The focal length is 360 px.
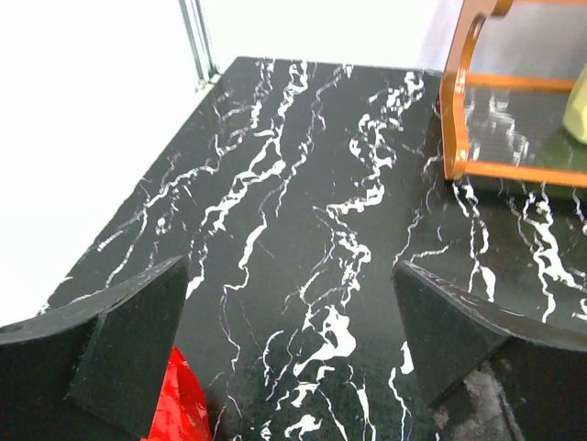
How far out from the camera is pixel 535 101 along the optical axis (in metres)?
0.428

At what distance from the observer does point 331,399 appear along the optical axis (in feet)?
0.759

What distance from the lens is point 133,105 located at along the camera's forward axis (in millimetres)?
440

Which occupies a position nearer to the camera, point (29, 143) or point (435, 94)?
point (29, 143)

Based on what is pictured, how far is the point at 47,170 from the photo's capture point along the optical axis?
0.341 meters

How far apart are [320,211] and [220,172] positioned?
121mm

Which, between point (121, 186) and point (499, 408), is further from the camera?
point (121, 186)

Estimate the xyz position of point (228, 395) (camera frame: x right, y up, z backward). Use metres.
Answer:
(-0.044, -0.114, -0.236)

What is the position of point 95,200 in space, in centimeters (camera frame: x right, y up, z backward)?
(-20.4, 2.4, -36.4)

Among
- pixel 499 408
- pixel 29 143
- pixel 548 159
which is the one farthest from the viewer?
pixel 548 159

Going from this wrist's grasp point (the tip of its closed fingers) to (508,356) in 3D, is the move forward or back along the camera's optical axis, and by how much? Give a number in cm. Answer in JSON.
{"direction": "back", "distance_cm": 7.7}

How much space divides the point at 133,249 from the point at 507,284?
0.316 metres

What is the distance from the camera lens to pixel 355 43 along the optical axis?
0.501m

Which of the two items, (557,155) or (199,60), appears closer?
(557,155)

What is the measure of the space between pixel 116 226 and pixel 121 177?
71 millimetres

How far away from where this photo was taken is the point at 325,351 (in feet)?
0.827

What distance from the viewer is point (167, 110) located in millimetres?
500

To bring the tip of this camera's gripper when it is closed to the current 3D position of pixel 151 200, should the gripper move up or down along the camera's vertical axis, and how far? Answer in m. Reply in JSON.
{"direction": "up", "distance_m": 0.043}

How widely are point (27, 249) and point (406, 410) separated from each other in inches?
13.71

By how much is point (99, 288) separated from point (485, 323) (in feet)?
0.981

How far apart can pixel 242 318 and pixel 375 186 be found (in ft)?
0.597

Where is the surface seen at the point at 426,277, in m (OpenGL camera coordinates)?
(0.046, -0.018, -0.124)

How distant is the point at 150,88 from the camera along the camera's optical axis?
46.5 centimetres

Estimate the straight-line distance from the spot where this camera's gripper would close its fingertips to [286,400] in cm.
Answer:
12.7

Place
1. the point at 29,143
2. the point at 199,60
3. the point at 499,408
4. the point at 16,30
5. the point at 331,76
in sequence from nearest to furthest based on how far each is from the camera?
the point at 499,408
the point at 16,30
the point at 29,143
the point at 331,76
the point at 199,60

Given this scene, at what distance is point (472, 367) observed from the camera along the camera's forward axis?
0.087 meters

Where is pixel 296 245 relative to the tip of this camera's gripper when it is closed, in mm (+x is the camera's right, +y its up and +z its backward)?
(4, 0, -164)
